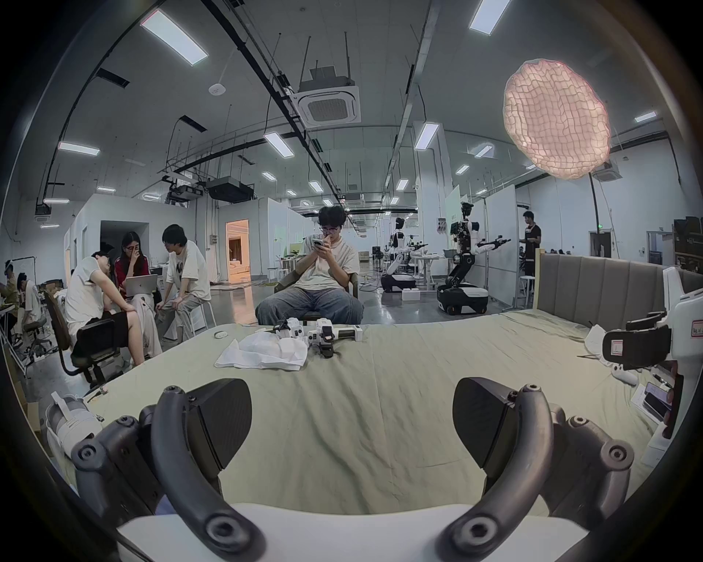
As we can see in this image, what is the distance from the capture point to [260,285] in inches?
228.48

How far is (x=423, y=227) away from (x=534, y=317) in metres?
5.18

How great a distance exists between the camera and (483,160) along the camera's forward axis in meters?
5.61

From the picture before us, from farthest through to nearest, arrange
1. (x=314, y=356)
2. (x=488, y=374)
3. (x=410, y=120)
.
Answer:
(x=410, y=120) → (x=314, y=356) → (x=488, y=374)

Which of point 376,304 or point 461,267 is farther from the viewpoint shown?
point 376,304

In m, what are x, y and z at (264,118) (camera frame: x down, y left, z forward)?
(-4.064, 2.175, 3.816)

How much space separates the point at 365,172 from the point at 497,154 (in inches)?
197.39

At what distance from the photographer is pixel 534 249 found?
2.94m

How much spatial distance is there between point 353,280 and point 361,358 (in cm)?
92.5

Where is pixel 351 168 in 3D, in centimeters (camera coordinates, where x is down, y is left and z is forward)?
(-421.2, 2.6, 703.6)

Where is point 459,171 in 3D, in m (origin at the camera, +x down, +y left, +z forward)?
(-3.840, -3.762, 5.982)

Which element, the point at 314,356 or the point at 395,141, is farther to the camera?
the point at 395,141

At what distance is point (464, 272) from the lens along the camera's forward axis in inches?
100.69

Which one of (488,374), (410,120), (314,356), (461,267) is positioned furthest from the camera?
(410,120)

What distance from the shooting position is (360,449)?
0.31 m

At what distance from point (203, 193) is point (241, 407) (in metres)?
8.36

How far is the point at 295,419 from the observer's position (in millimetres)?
391

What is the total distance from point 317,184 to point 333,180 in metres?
0.86

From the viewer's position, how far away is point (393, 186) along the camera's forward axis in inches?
276.56

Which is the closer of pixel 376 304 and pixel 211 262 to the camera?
pixel 376 304

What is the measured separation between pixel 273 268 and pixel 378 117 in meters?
5.83

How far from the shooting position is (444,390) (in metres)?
0.47

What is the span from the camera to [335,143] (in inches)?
235.35
